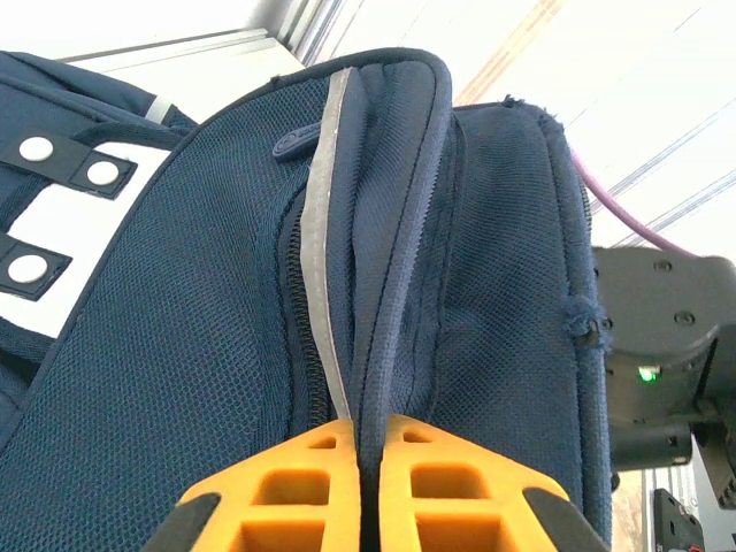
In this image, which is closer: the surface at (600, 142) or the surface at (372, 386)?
The surface at (372, 386) is closest.
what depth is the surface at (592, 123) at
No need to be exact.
About 0.55 m.
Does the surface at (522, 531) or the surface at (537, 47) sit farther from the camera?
The more distant is the surface at (537, 47).
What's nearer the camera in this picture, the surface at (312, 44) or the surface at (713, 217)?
I'd say the surface at (713, 217).
